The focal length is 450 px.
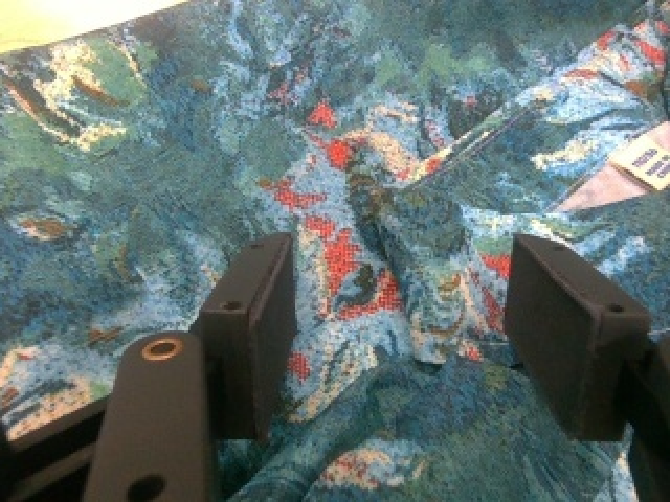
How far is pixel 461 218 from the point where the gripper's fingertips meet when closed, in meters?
0.023

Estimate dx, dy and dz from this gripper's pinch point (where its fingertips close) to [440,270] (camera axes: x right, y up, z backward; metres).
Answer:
(0.009, 0.002, 0.003)

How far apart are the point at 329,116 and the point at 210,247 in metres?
0.054

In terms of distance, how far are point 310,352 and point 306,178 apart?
4.9 centimetres

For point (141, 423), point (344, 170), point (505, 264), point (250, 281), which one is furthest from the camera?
point (344, 170)

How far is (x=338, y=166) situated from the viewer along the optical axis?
0.424 ft

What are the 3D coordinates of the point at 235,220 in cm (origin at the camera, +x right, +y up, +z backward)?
(-2.6, 0.8, -11.9)

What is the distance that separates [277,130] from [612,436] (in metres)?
0.110

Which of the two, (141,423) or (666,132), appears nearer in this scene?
(141,423)

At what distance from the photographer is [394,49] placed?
14.2cm

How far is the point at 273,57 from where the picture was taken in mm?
143

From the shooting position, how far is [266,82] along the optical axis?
0.140 meters

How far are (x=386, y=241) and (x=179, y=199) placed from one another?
5.5 centimetres

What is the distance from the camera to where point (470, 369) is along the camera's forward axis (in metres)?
0.093

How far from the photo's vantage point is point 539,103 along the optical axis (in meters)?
0.138

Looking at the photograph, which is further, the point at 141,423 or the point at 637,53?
the point at 637,53

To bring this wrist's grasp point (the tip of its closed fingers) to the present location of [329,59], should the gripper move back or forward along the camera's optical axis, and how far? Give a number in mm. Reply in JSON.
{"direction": "forward", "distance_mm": 30}

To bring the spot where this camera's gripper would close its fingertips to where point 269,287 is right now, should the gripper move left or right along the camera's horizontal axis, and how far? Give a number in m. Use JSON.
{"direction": "left", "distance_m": 0.028}

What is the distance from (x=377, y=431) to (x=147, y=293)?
2.41 inches

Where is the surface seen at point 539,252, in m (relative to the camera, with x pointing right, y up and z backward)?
(0.037, 0.000, -0.080)

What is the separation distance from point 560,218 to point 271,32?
0.104 meters

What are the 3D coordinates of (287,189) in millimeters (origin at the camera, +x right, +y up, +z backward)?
(-13, 17, -125)

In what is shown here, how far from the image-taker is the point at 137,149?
129 mm

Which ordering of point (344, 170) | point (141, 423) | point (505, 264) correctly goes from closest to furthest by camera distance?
point (141, 423) → point (505, 264) → point (344, 170)

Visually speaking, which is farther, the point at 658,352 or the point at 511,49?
the point at 511,49

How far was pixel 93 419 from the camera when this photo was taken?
6.3 centimetres

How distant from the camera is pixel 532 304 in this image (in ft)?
0.261
